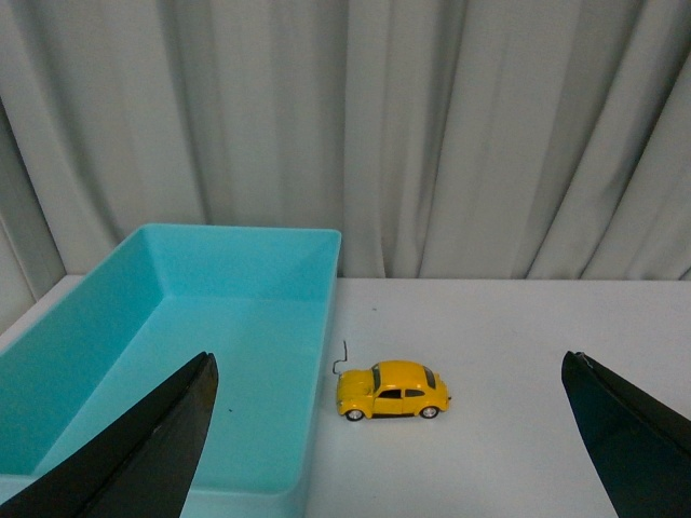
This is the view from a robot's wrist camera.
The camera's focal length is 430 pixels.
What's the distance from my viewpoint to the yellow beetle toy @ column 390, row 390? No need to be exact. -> 15 inches
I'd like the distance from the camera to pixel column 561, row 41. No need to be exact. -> 17 inches
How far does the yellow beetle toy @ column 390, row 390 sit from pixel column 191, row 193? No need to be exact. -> 13 inches
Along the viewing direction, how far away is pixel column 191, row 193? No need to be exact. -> 21 inches
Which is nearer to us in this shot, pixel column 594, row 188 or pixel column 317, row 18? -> pixel column 317, row 18
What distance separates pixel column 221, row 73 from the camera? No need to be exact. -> 18 inches
